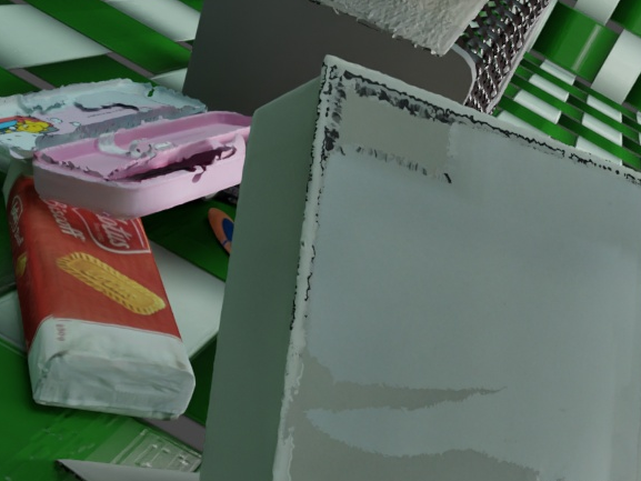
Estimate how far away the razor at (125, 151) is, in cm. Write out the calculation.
Edge pixels: (41, 136), (238, 184)
Actual size across the view ≈ 15.1 cm
Size in pixels = √((238 − 41)² + (184 − 136)²) = 203 px
Focal length ≈ 1020 px
Depth = focal length × actual size / size in pixels = 1020 × 15.1 / 203 = 75.9 cm
